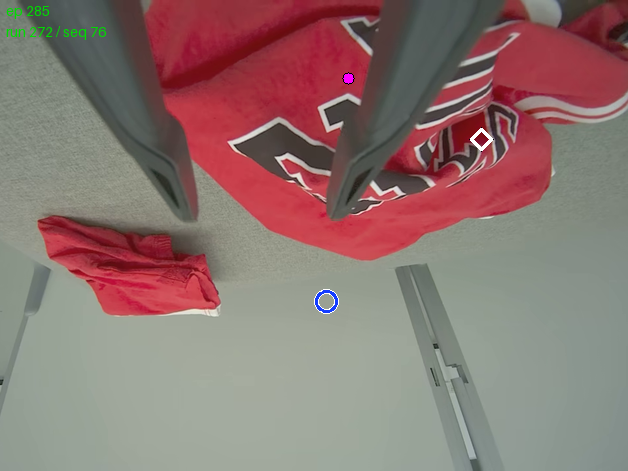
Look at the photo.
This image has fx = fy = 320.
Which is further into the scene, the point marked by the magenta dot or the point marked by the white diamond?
The point marked by the white diamond
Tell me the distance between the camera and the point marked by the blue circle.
76 cm
